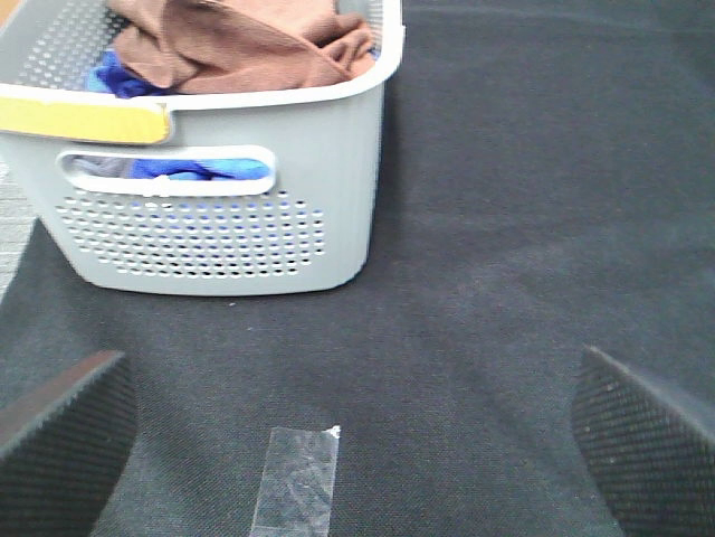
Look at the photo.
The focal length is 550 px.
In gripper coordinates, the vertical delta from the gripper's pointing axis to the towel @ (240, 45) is 6.3 cm up.
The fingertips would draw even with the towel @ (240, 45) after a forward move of 39.2 cm.
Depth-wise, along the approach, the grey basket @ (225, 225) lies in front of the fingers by 23.7 cm.
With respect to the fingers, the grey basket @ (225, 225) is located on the left.
